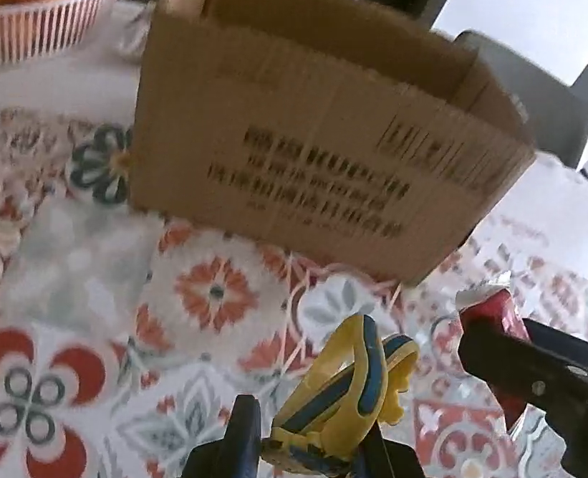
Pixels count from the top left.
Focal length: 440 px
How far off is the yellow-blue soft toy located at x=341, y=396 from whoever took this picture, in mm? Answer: 101 millimeters
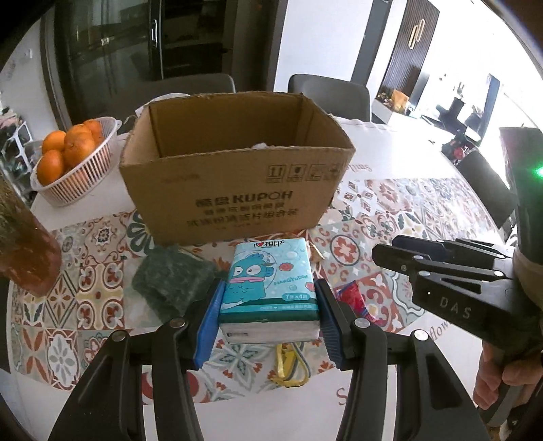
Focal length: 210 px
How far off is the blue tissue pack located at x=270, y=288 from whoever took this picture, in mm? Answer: 108 millimeters
